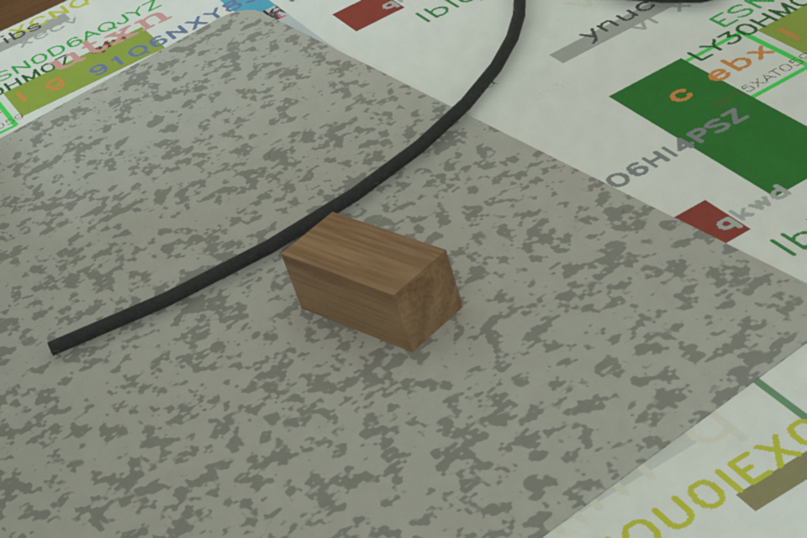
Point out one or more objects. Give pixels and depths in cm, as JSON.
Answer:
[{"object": "block", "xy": [373, 280], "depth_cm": 52.8}]

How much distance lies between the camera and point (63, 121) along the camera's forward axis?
72.2 cm

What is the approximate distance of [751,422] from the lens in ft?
1.535

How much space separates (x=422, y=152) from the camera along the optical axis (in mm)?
624

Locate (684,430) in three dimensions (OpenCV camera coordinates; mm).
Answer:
(78, 45, 472)

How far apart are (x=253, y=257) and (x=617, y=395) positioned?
15.9 cm

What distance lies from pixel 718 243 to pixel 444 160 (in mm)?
122

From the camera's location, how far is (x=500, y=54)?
2.163 feet

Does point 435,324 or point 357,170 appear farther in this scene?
point 357,170

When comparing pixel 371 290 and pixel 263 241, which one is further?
pixel 263 241

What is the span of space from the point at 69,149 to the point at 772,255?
311 millimetres

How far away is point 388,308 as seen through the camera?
0.526m

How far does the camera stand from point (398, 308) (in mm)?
522

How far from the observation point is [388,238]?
1.785ft

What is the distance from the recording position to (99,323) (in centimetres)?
58.2

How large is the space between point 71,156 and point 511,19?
0.188 m

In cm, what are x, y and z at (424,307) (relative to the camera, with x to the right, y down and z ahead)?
(0.6, 1.2, 53.0)
